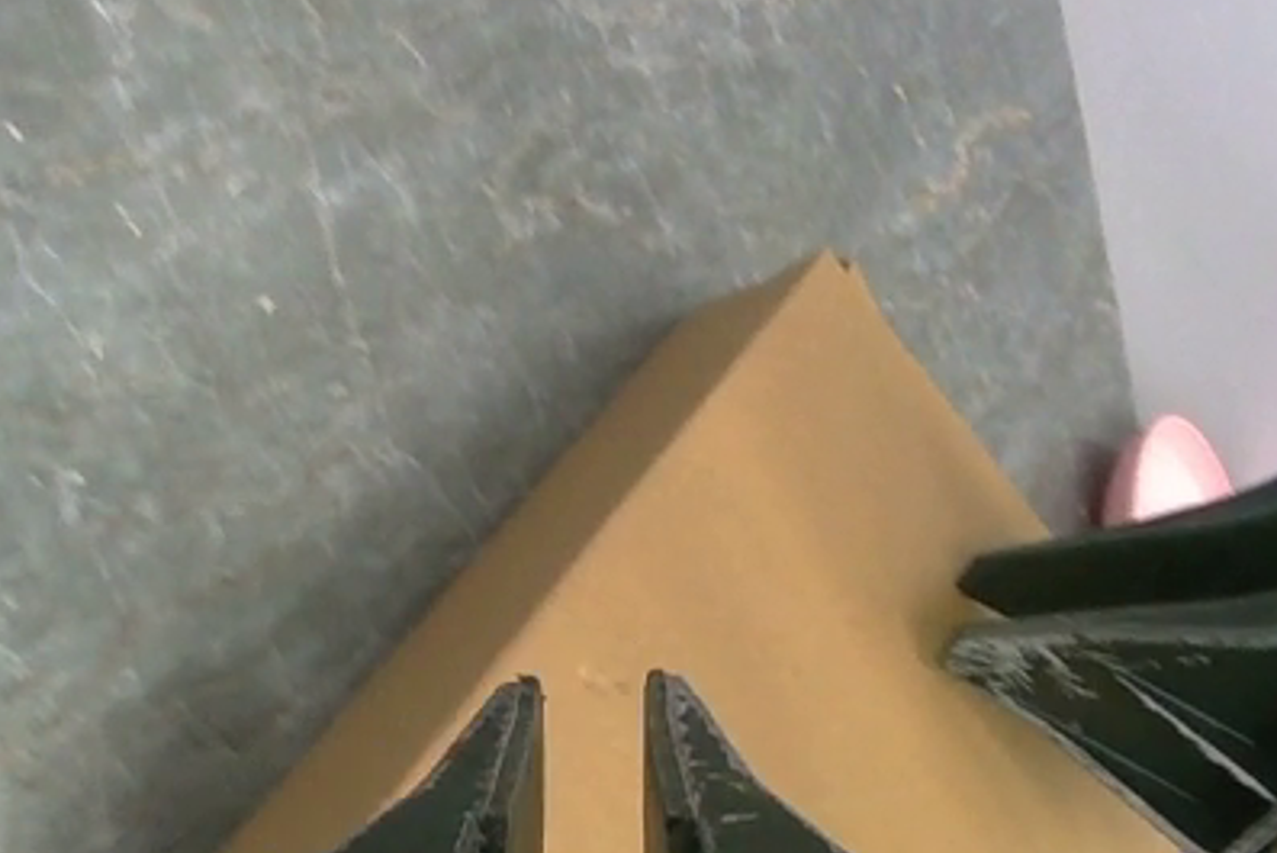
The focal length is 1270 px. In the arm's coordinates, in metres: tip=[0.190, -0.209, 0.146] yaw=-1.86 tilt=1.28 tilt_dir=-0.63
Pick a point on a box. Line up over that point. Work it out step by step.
Box: pixel (767, 516)
Going straight down, the gripper lands at: (64, 765)
Error right in the picture ≈ 0.135 m
Error up in the picture ≈ 0.062 m
Picture right, in the arm's axes = (cos(yaw), sin(yaw)) = (cos(-1.86), sin(-1.86)) = (-0.285, -0.958)
Picture up, in the arm's axes = (-sin(yaw), cos(yaw)) = (0.958, -0.285)
Move = error right · picture right + error up · picture up = 0.135 · (-0.285, -0.958) + 0.062 · (0.958, -0.285) = (0.021, -0.147) m
New position = tip + move = (0.190, -0.209) + (0.021, -0.147) = (0.211, -0.356) m
Distance to move = √(0.021² + (-0.147)²) = 0.148 m
Already lined up (within 0.02 m)? 0.148 ≥ 0.02, so no
